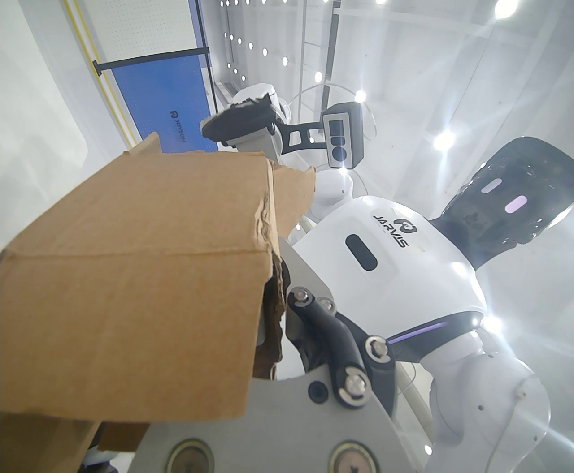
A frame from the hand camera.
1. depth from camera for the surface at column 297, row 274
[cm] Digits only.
10.1
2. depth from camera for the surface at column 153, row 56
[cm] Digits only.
213.5
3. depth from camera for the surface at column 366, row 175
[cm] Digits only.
485.6
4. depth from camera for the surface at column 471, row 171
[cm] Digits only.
323.0
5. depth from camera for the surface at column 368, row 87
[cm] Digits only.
408.3
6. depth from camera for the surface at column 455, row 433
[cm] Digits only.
23.7
